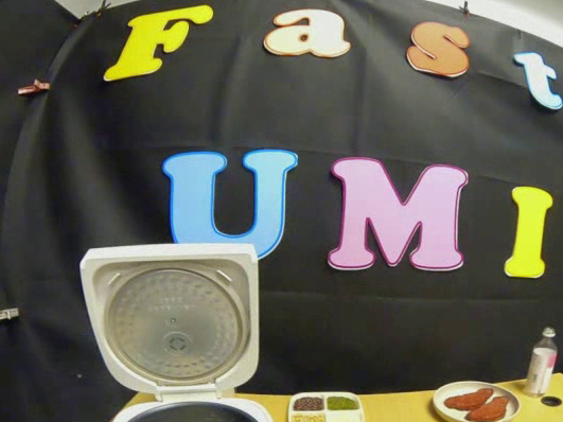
Checking: how far is the spot at <201, 286> from my camera right now? In centimeters, please.
Answer: Approx. 43.3 centimeters.
In the actual world, the spot at <505, 74> is how far from the spot at <400, 98>? In centimeters, please.
Answer: Approx. 40.0 centimeters.
What depth does the camera see the spot at <400, 98> at? In centimeters, please.
Answer: Approx. 81.9 centimeters.
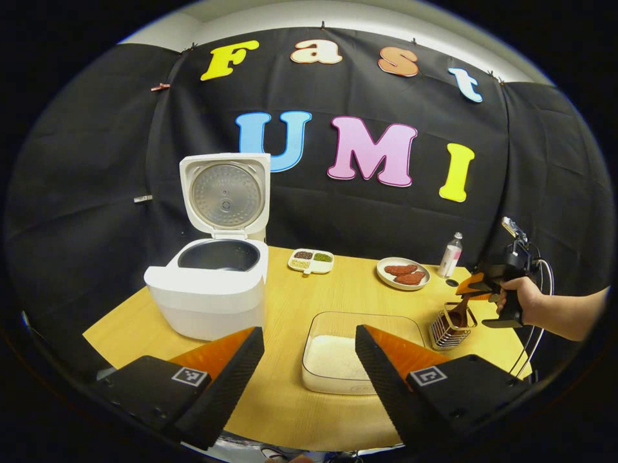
Checking: how far is the spot at <427, 170> from my camera right now? In centimeters, please.
Answer: Approx. 71.9 centimeters.
In the actual world, the spot at <364, 94> is how far from the spot at <327, 168>? In centimeters, please.
Answer: Approx. 41.5 centimeters.
What depth does the camera see the spot at <316, 212> at? In centimeters, please.
Answer: Approx. 85.0 centimeters.
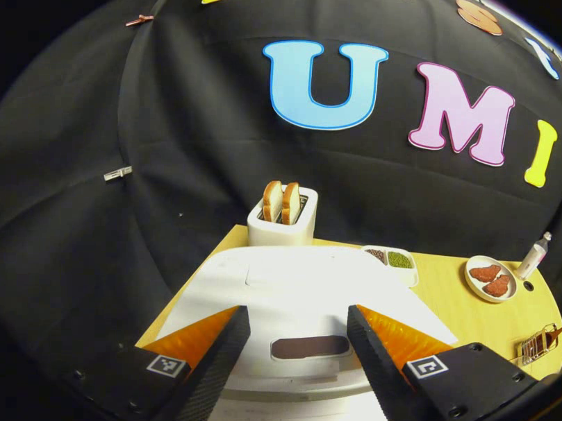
Checking: how far is the spot at <256, 163> from my camera right now? In centimeters, please.
Answer: Approx. 61.5 centimeters.
In the actual world, the spot at <402, 135> is how far from the spot at <381, 100>? In centimeters, please.
Answer: Approx. 12.3 centimeters.
What depth does the camera see the spot at <128, 101> at? In centimeters, please.
Answer: Approx. 52.0 centimeters.
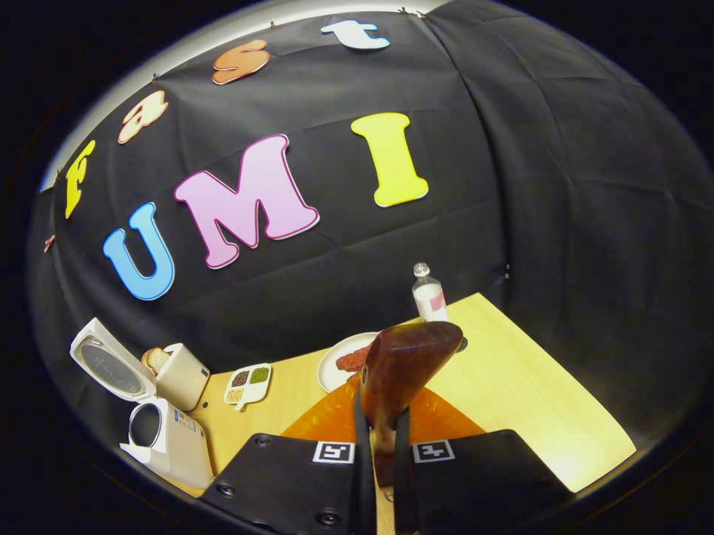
Checking: how far is the spot at <257, 135> from my camera right now? In centimeters, please.
Answer: Approx. 52.2 centimeters.
In the actual world, the spot at <286, 223> is how far from the spot at <236, 174>? In centimeters, please.
Answer: Approx. 21.7 centimeters.
What depth does the camera see the spot at <312, 313> at? In centimeters, please.
Answer: Approx. 70.9 centimeters.
